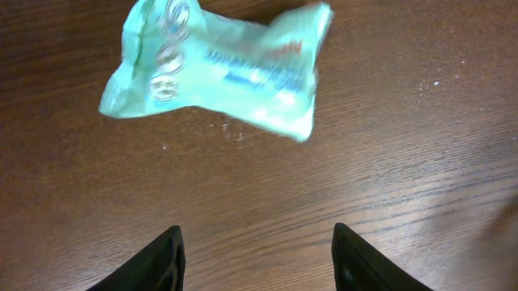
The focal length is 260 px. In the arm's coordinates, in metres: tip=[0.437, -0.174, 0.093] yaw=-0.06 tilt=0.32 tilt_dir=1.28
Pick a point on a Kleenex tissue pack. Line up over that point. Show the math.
Kleenex tissue pack: pixel (207, 61)
Where the gripper would land: (247, 173)
Error right in the picture ≈ -0.022 m
Error up in the picture ≈ 0.071 m
Picture right, in the arm's axes = (cos(yaw), sin(yaw)) = (cos(-0.06), sin(-0.06)) = (0.998, -0.060)
Picture up, in the arm's axes = (-sin(yaw), cos(yaw)) = (0.060, 0.998)
Move = error right × picture right + error up × picture up = -0.022 × (0.998, -0.060) + 0.071 × (0.060, 0.998) = (-0.018, 0.072) m
New position = tip + move = (0.437, -0.174) + (-0.018, 0.072) = (0.419, -0.102) m
Distance to move = √((-0.018)² + 0.072²) = 0.074 m
Lined up before the move (within 0.02 m)? 0.074 ≥ 0.02, so no
